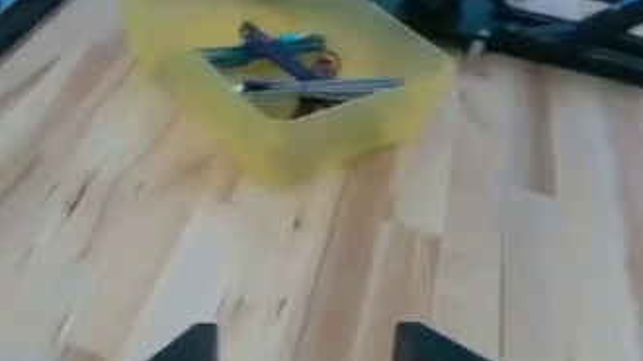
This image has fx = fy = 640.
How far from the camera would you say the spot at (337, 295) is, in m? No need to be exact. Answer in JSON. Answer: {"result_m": 0.42}
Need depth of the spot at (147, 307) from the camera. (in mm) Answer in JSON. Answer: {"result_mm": 383}
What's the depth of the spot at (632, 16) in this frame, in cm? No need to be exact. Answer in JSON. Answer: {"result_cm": 67}
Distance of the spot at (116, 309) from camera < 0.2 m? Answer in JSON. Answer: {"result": false}
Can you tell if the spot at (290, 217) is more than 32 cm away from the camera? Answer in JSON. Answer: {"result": true}
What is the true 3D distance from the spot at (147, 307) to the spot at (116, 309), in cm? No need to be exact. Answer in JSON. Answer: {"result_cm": 2}
